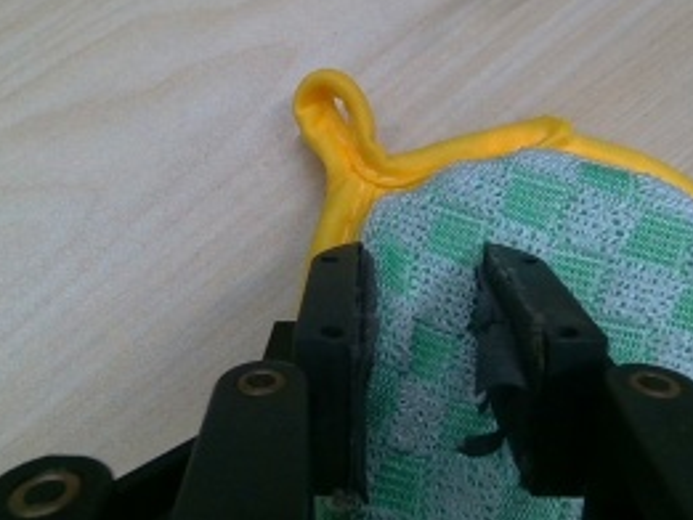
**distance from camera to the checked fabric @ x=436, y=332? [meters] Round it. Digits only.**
0.09

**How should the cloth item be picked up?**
Pinch its edge or hanging loop.

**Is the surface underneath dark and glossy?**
No, it's pale with wood grain.

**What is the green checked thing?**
It looks like a fabric pot holder or cloth pad with a yellow edge and a hanging loop.

